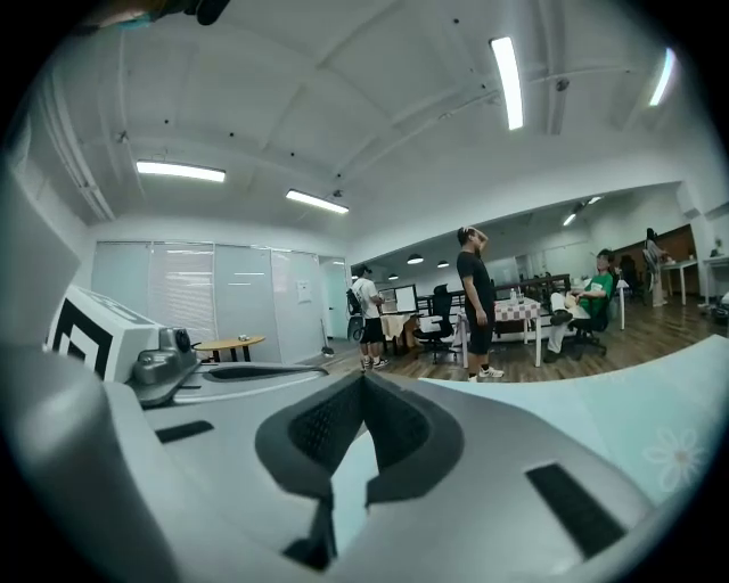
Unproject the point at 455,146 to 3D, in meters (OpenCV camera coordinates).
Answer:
(1.611, -2.533, 2.311)

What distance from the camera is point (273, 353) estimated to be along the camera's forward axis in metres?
2.830

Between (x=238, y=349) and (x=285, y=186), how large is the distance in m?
3.085

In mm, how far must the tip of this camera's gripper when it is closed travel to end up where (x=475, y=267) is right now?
1739

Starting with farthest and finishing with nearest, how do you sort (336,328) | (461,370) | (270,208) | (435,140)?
1. (336,328)
2. (270,208)
3. (435,140)
4. (461,370)

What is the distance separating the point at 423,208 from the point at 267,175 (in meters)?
3.029

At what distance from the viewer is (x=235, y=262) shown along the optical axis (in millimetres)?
2571

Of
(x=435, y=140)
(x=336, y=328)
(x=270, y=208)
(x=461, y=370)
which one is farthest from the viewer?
(x=336, y=328)

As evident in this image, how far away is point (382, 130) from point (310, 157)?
1.287 meters

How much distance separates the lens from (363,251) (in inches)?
167.88

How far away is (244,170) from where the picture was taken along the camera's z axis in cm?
224.1

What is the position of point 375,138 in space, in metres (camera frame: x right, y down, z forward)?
(0.183, -2.457, 2.266)

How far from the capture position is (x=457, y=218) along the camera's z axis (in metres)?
2.725

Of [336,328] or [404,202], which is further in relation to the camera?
[336,328]

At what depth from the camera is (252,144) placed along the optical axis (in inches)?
72.90

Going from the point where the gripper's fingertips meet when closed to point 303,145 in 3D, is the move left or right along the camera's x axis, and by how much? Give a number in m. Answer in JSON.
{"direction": "left", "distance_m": 0.959}

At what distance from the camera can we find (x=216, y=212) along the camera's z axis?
2382mm

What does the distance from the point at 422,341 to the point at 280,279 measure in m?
2.957

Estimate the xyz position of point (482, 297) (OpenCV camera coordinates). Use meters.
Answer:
(1.138, 0.084, 1.463)

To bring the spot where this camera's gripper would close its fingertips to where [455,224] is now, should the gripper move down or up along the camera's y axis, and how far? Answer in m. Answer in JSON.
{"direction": "up", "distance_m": 1.204}

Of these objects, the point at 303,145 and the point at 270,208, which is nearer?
the point at 303,145

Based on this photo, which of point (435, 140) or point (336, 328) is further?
point (336, 328)

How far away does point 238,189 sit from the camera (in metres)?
2.608

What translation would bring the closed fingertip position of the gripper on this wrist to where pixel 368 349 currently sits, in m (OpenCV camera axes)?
(0.073, 0.848, 2.391)

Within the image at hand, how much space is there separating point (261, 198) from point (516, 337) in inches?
210.02

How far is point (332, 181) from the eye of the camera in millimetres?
3048

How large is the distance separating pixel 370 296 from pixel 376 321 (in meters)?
0.375
